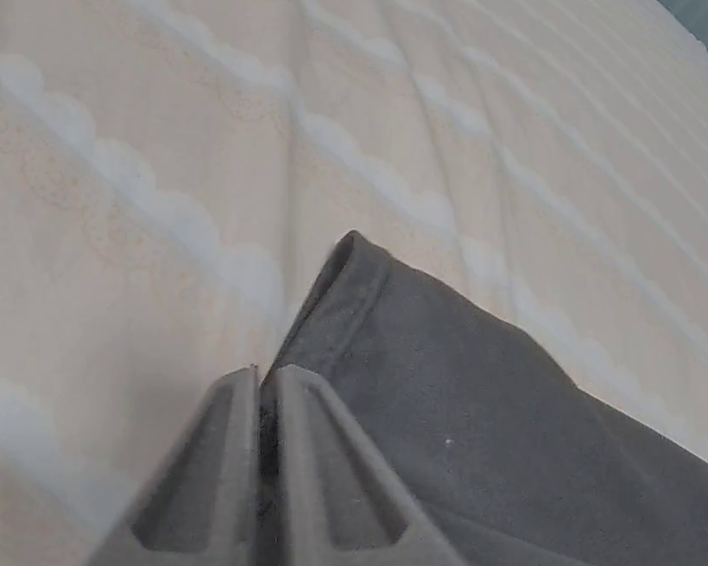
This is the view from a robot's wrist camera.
### What's the as-the-crow-flies distance from the spot at column 29, row 364 to the spot at column 682, row 191 in mm?
The distance is about 468 millimeters.

### How far off is the spot at column 642, row 151 from whoever took this picture in mm?
I'd estimate 348 millimeters.

### What's the distance from my viewpoint to the spot at column 565, row 93 in mm?
About 315 millimeters.

### What's the distance from my viewpoint to the spot at column 375, row 33 in mm?
That's 229 millimeters.

### Need to know if the spot at column 29, row 364 is further from the camera than the spot at column 341, row 323.
No.

